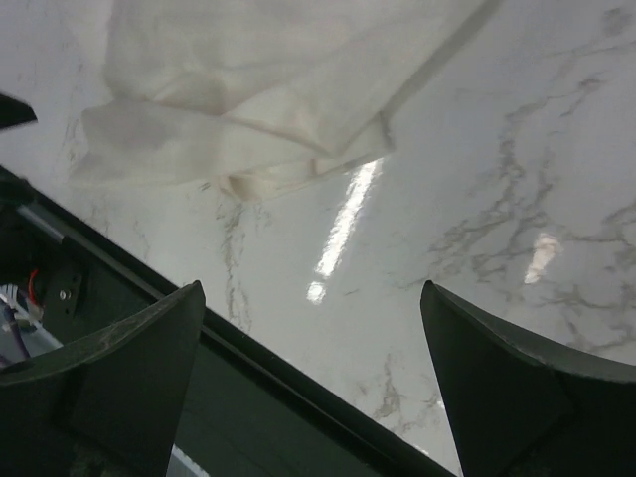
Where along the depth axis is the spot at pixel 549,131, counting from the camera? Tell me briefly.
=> The distance from the camera to the spot at pixel 549,131 is 21.4 cm.
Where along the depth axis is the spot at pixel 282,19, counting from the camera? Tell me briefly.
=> The distance from the camera to the spot at pixel 282,19 is 27.2 cm.
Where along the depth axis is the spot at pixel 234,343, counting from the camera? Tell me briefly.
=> The distance from the camera to the spot at pixel 234,343 is 33.4 cm.
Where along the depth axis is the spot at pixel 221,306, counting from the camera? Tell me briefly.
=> The distance from the camera to the spot at pixel 221,306 is 33.1 cm.
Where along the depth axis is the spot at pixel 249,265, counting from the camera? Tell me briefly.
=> The distance from the camera to the spot at pixel 249,265 is 31.2 cm.
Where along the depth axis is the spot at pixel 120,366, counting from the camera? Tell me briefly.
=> The distance from the camera to the spot at pixel 120,366 is 8.7 cm.
